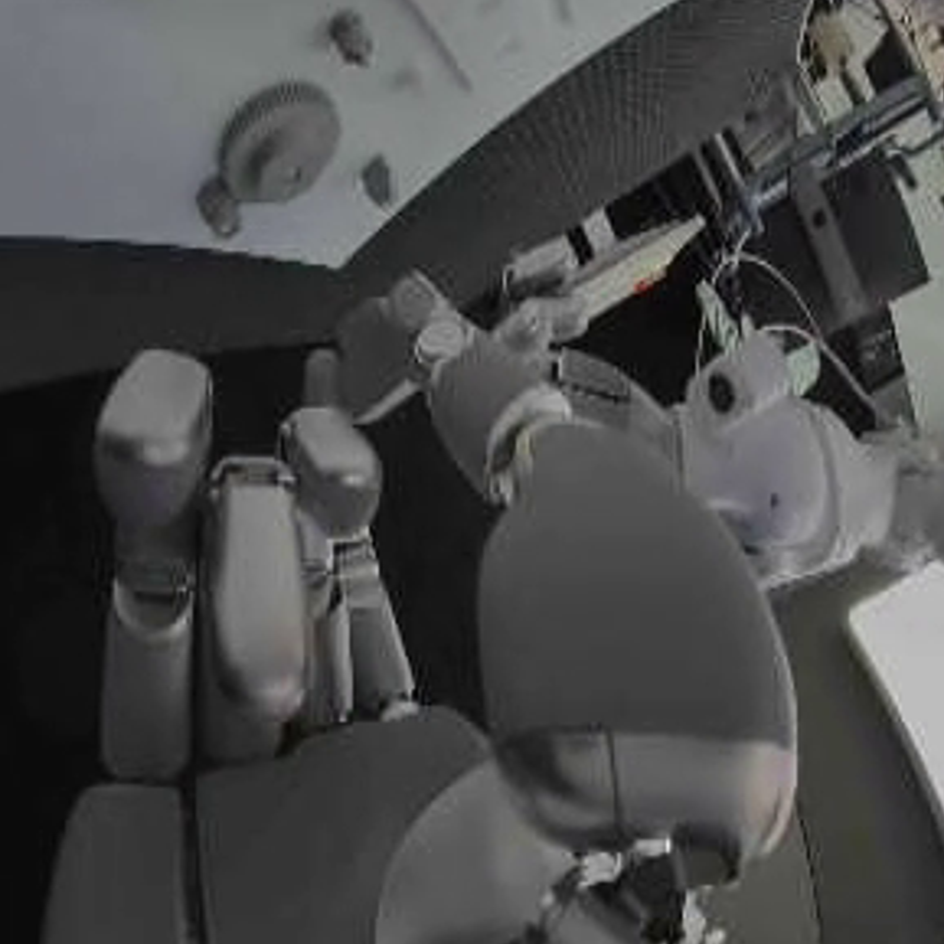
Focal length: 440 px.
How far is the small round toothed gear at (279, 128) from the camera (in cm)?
17.4
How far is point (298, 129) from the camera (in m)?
0.173
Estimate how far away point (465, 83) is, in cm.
21.8
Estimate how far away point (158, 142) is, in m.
0.148
